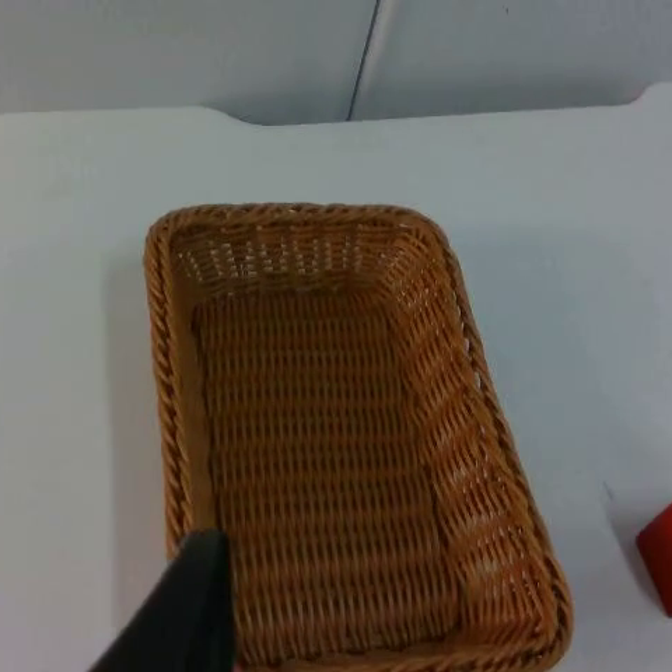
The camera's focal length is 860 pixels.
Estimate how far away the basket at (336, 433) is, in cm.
45.8
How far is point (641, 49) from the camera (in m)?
0.754
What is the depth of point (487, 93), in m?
0.754
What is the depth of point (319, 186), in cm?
64.4
